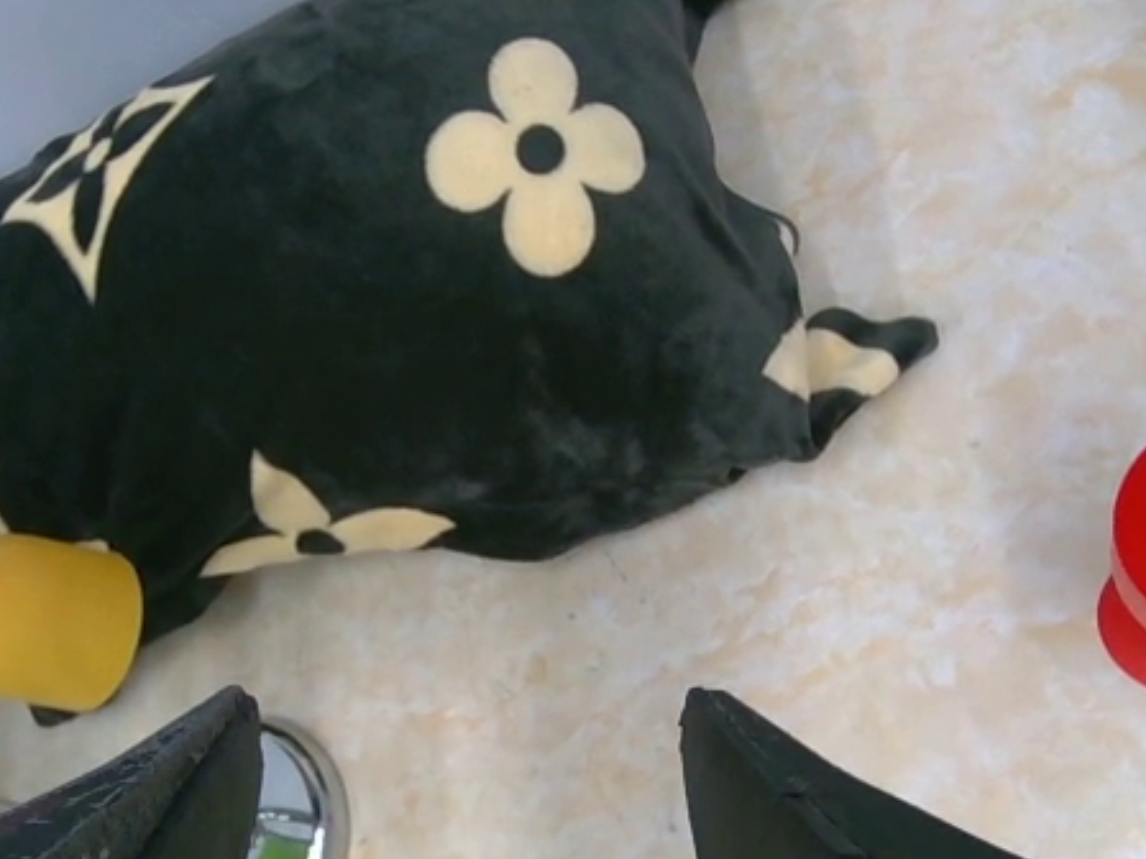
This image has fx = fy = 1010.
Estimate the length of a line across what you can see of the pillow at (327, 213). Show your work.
True span ≈ 28.9 cm
Edges: (261, 30), (450, 549)
Apparent span = sqrt((450 - 261)^2 + (549 - 30)^2) = 552 px
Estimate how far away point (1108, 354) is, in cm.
49.9
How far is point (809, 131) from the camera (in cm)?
59.6
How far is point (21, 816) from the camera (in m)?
0.095
